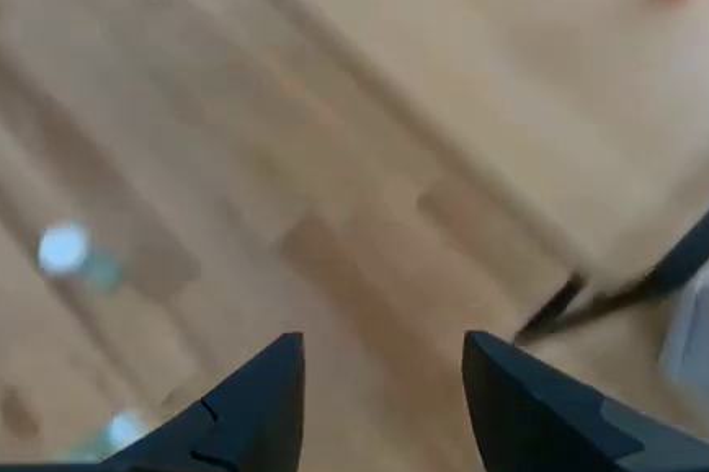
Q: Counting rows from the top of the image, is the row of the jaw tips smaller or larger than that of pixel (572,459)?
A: Smaller.
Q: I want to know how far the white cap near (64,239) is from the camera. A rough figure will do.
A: Approximately 37 cm.
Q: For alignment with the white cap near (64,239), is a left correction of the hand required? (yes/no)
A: yes
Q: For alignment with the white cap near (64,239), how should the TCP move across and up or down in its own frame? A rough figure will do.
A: Left 21 cm; down 6 cm.
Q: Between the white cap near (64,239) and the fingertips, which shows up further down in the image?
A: The fingertips.
